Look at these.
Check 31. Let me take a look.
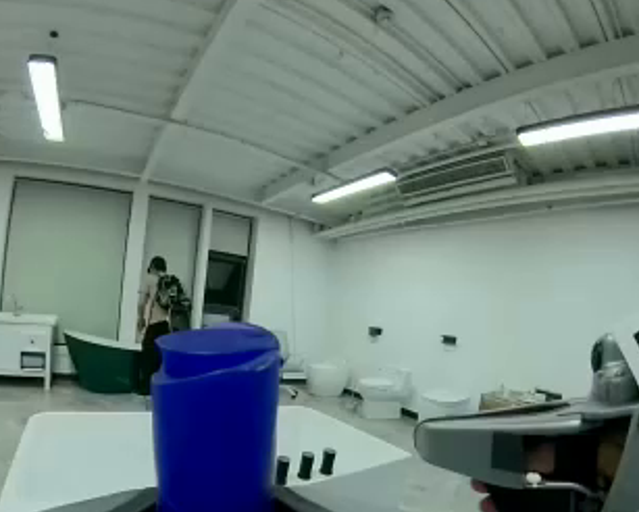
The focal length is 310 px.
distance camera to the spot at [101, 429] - 0.85 meters
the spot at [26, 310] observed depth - 2.63 meters
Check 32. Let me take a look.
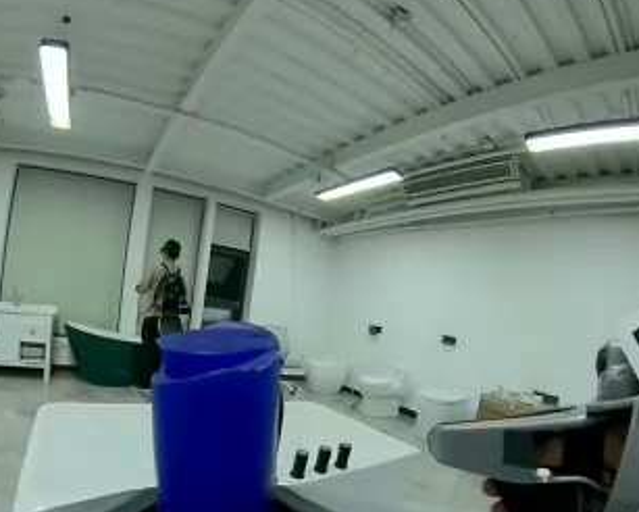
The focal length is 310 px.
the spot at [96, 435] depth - 0.72 meters
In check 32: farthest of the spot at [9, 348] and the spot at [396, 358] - The spot at [396, 358]
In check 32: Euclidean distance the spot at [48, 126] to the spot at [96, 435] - 3.63 meters
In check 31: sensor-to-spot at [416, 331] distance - 4.13 meters
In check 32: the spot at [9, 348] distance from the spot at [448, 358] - 4.97 meters
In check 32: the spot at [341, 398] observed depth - 4.21 meters
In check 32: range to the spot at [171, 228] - 4.06 meters
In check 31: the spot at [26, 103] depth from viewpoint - 2.08 meters
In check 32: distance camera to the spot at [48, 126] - 2.66 meters
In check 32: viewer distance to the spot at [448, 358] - 3.75 meters
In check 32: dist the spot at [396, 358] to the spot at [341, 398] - 0.93 meters
